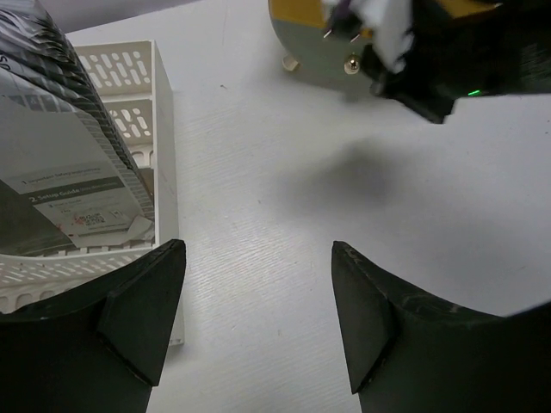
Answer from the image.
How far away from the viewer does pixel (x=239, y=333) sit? Approx. 35.7 cm.
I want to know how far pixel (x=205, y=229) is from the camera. Approx. 39.6 cm.
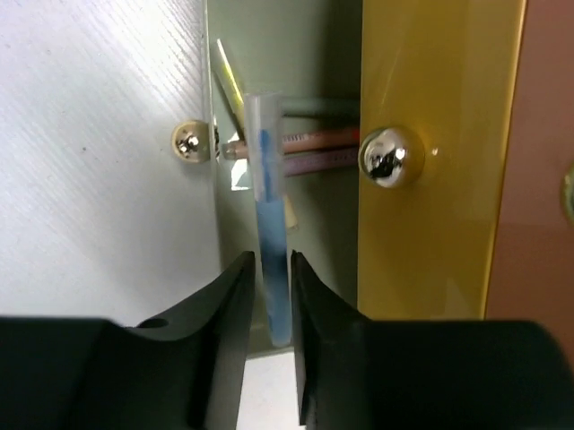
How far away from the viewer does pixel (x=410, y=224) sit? Approx. 12.8 cm.
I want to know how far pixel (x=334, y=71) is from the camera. Approx. 21.6 cm.
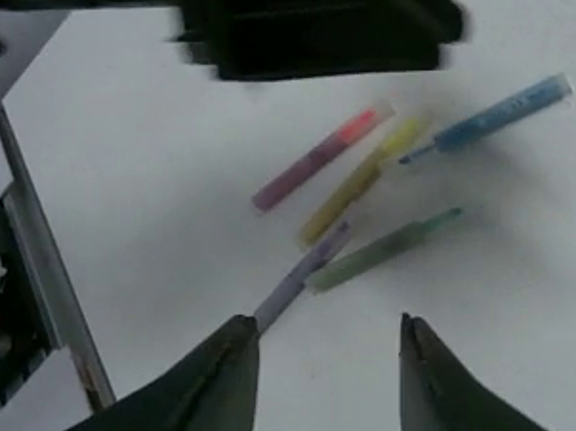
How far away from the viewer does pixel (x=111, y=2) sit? Approx. 32.1 cm.
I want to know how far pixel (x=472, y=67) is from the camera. Approx. 44.6 cm.
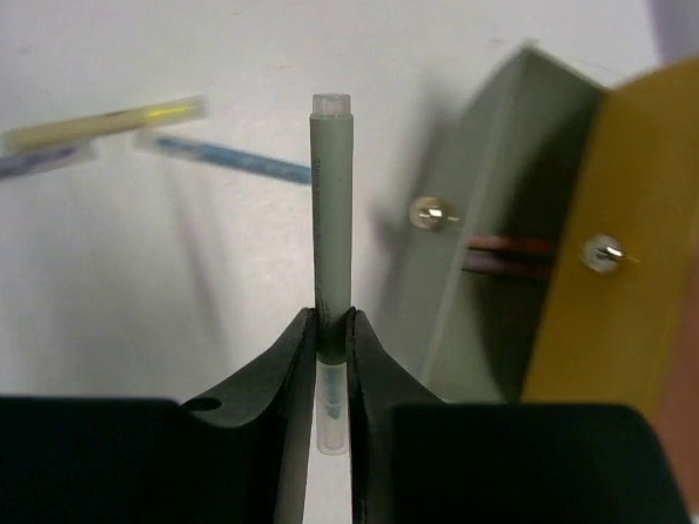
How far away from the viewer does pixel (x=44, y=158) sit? Approx. 27.6 cm.
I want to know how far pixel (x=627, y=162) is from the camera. Approx. 24.7 cm.
